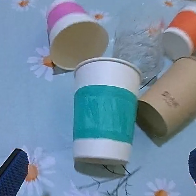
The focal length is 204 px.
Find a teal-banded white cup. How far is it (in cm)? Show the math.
Position in the image: (105, 114)
Edges: (73, 108), (136, 113)
Span in pixels = sqrt((136 - 73)^2 + (113 - 108)^2) = 63 px
Actual span ≈ 5.9 cm
Depth = focal length * actual span / span in pixels = 204 * 5.9 / 63 = 19.1 cm
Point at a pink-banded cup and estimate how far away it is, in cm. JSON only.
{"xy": [73, 32], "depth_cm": 22.2}
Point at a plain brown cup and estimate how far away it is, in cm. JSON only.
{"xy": [176, 98], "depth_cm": 20.7}
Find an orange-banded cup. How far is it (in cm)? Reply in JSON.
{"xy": [190, 30], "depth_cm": 28.2}
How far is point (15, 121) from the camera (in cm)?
21.6
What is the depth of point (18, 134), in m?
0.21
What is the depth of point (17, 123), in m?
0.21
